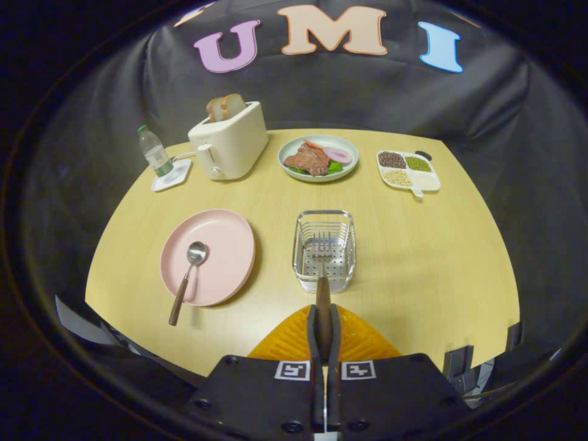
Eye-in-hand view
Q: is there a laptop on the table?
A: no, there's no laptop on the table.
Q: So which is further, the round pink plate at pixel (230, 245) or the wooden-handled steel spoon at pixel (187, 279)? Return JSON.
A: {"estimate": "round pink plate"}
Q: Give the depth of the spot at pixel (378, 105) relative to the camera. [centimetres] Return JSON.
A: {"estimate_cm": 57.5}
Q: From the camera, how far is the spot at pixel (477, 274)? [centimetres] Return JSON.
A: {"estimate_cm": 25.3}
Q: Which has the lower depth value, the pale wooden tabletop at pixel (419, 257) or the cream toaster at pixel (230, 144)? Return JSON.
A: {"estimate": "pale wooden tabletop"}
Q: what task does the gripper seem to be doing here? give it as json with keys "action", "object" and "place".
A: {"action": "putting in or taking out", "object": "fork", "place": "metal wire basket"}
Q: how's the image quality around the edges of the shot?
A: the view is a wide fisheye one that goes dark toward the edges and corners.
